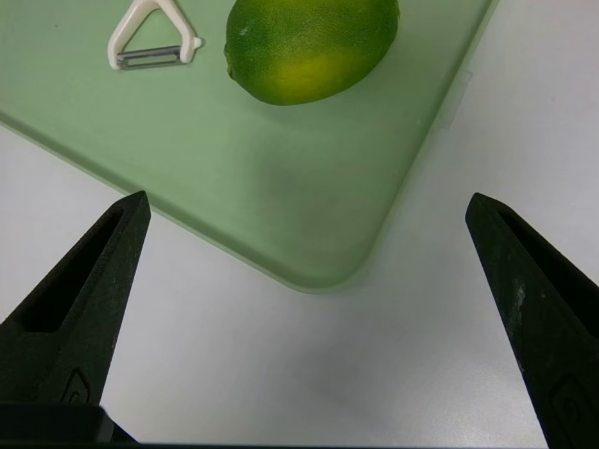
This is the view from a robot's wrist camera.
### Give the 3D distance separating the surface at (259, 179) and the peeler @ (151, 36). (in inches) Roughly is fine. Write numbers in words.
Five inches.

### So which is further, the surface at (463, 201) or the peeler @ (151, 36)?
The peeler @ (151, 36).

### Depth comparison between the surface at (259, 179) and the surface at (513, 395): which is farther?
The surface at (259, 179).

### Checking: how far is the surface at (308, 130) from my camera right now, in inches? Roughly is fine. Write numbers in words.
Nine inches.

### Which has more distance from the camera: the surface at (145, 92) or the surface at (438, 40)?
The surface at (145, 92).

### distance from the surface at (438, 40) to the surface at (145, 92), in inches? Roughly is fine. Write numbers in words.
Seven inches.

